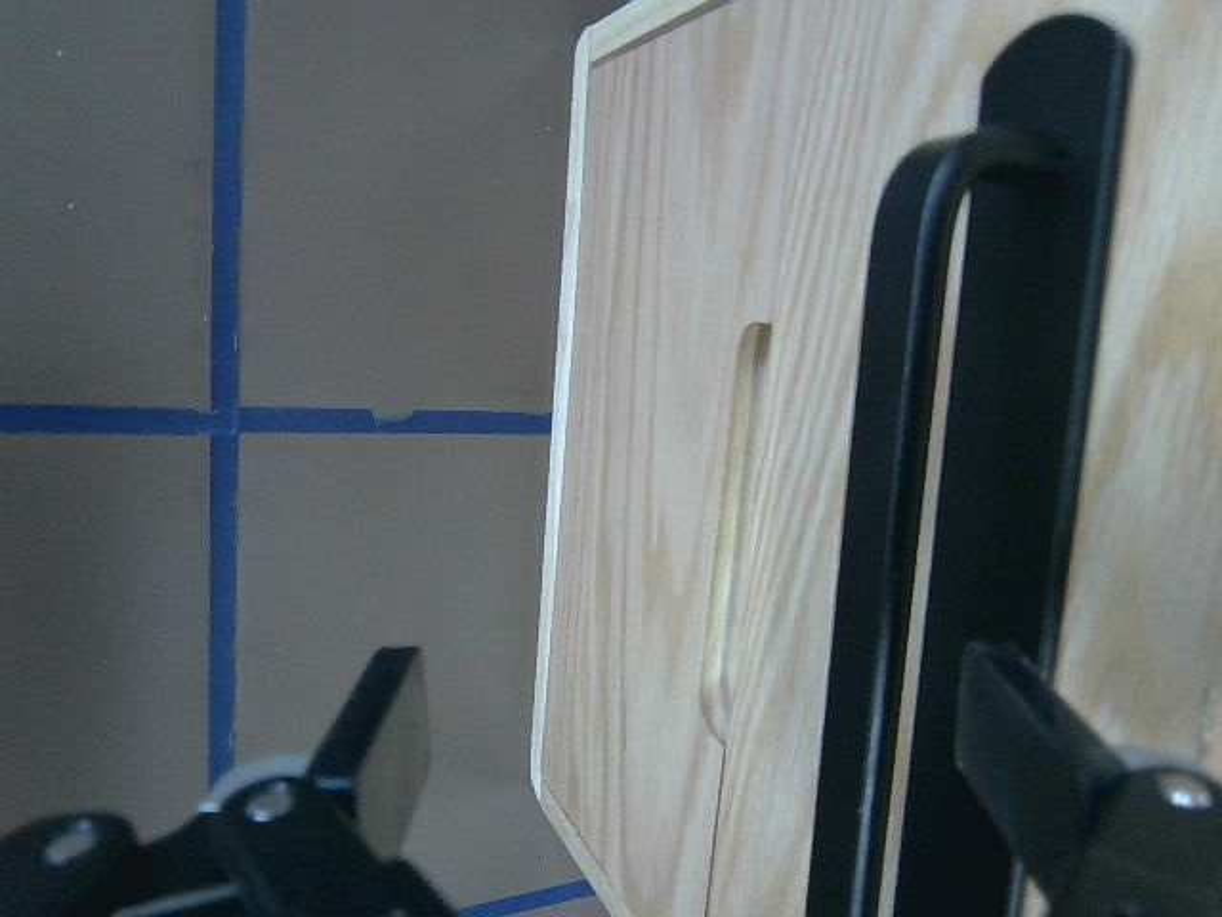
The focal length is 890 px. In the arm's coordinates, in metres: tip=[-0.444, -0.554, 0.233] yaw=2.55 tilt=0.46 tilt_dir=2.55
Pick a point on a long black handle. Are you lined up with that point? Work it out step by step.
Long black handle: at (890, 572)
Where the gripper would land: (410, 448)
Offset right in the image: about 0.027 m
Offset up in the image: about 0.021 m (measured in the arm's xy plane; from this camera angle, the point appears below the landing spot)
Image right, in the arm's axes = (cos(yaw), sin(yaw)) = (cos(2.55), sin(2.55)) = (-0.830, 0.558)
Image up, in the arm's axes = (-sin(yaw), cos(yaw)) = (-0.558, -0.830)
Move = offset right * image right + offset up * image up = 0.027 * (-0.830, 0.558) + 0.021 * (-0.558, -0.830) = (-0.034, -0.002) m
New position = tip + move = (-0.444, -0.554) + (-0.034, -0.002) = (-0.478, -0.556) m
Length of the move = sqrt((-0.034)^2 + (-0.002)^2) = 0.034 m
Lined up (within 0.02 m)? 0.034 >= 0.02, so no
